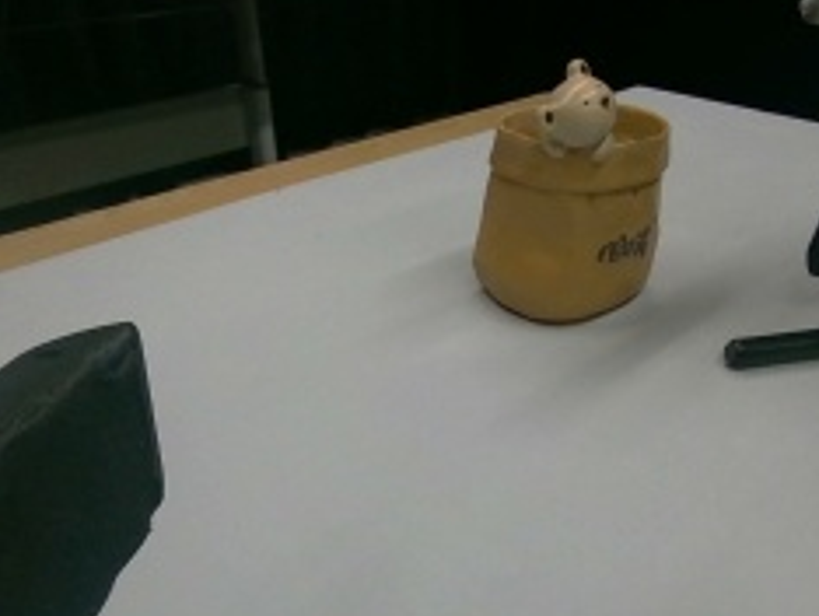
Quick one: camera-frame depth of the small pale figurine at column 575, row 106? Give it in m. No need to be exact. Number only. 0.28
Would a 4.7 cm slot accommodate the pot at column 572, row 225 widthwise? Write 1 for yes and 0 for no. 0
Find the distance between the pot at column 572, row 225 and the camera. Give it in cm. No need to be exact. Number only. 31
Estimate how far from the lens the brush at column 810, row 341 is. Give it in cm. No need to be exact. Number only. 31
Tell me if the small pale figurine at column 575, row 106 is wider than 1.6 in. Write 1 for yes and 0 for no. 0
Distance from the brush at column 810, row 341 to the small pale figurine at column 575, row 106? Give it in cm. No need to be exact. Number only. 14
